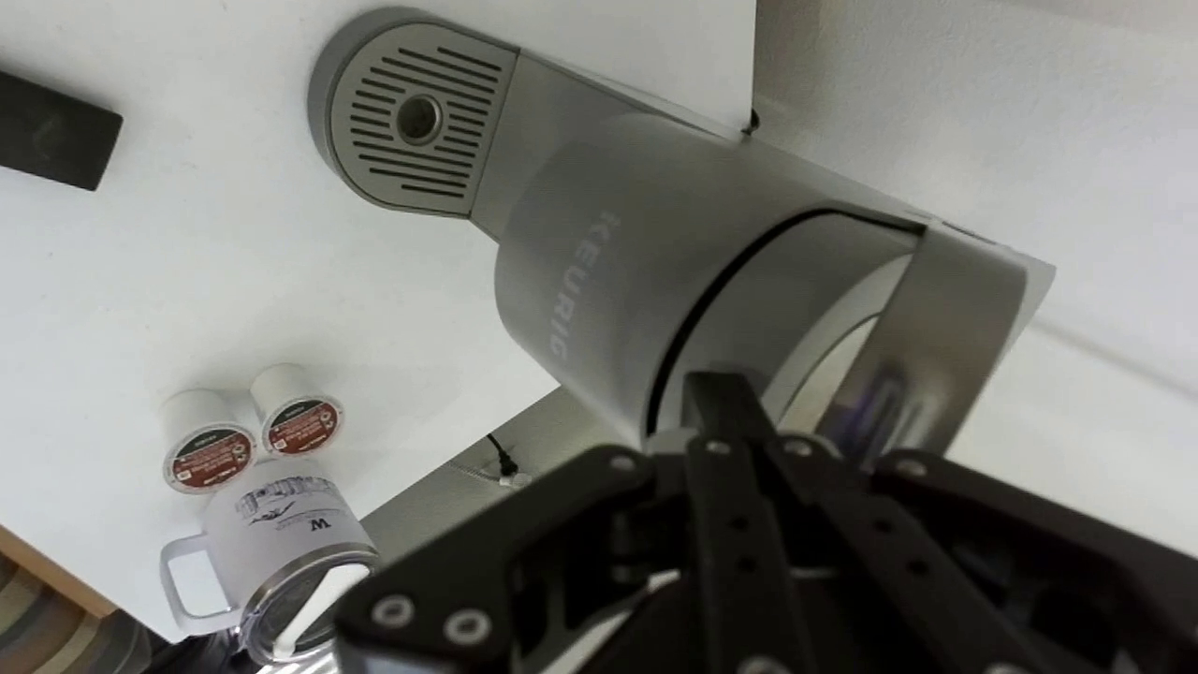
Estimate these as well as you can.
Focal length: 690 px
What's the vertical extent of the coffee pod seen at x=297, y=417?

roughly 4.9 cm

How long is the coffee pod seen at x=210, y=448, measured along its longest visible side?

roughly 6.0 cm

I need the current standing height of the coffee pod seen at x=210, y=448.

roughly 4.9 cm

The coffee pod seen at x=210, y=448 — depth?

roughly 39.1 cm

